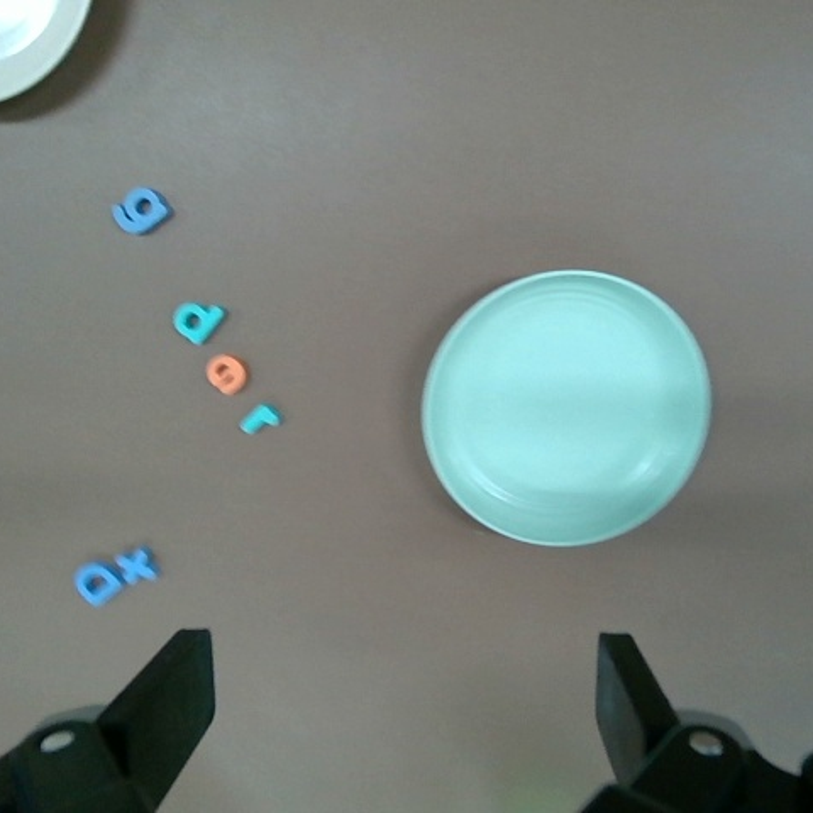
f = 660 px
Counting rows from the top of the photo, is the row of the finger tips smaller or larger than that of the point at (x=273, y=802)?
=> smaller
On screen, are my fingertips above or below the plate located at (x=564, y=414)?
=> below
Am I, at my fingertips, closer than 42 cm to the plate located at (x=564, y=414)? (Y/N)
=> Y
